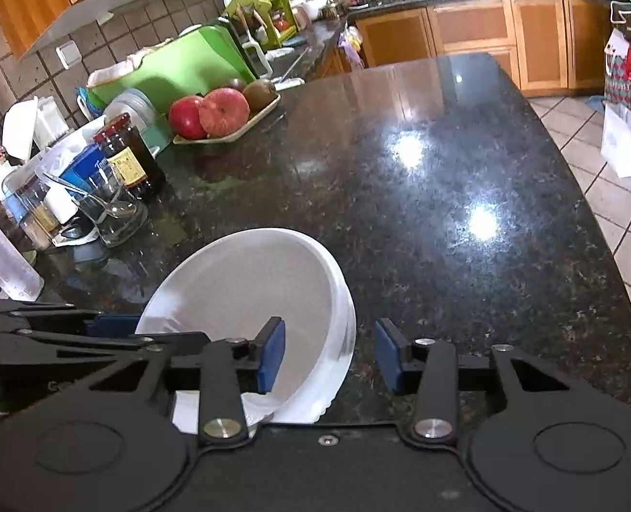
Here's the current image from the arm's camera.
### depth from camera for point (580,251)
8.1 inches

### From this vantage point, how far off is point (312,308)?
6.8 inches

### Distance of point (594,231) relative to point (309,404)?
9.4 inches

